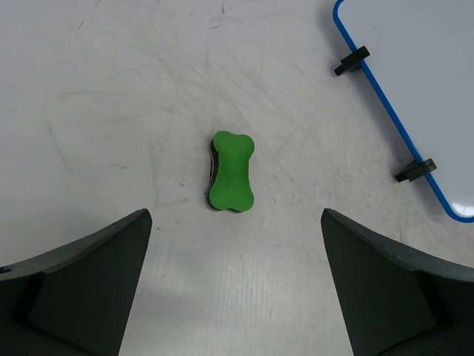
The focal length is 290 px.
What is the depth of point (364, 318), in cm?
10.1
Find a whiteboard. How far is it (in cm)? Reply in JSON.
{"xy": [422, 81], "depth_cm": 32.6}
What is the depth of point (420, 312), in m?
0.070
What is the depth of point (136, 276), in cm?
13.5
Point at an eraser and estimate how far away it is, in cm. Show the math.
Position in the image: (231, 170)
Edges: (229, 210), (235, 134)
Size in pixels = sqrt((235 - 229)^2 + (210 - 134)^2) = 76 px
Actual size ≈ 6.9 cm
Distance = focal length * actual size / size in pixels = 290 * 6.9 / 76 = 26.3 cm
